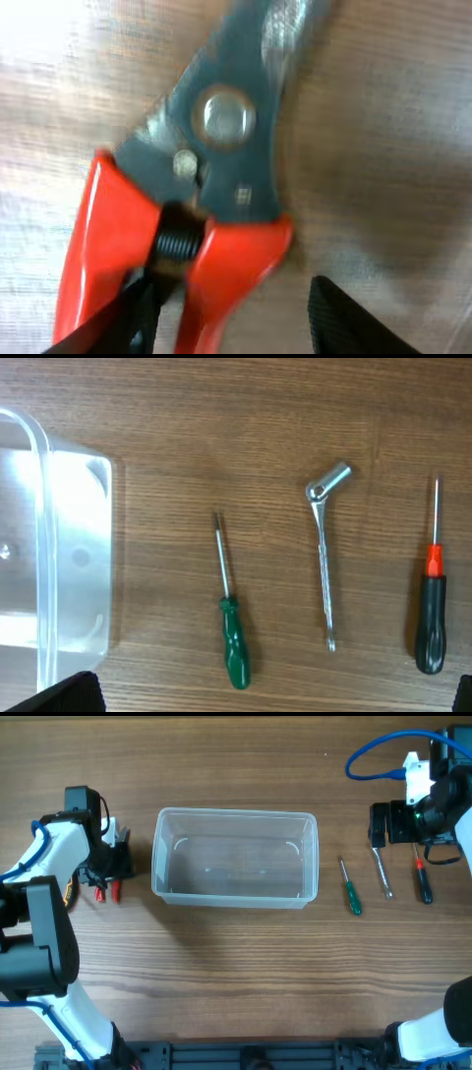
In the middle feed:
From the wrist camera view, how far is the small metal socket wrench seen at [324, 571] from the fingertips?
Close to 18.9cm.
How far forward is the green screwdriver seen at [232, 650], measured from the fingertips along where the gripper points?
That'd be 15.2cm.
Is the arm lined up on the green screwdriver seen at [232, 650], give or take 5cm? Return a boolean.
false
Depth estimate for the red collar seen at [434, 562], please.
Around 26.4cm.
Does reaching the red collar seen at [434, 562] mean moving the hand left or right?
I'm going with right.
